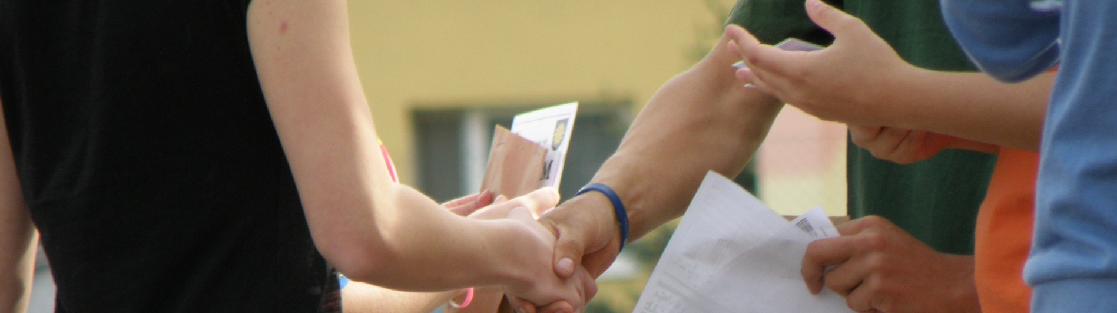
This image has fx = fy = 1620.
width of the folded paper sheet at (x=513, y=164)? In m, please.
0.07 m.
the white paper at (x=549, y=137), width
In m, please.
0.08 m.
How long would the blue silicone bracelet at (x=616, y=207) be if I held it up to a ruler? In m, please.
0.07 m.
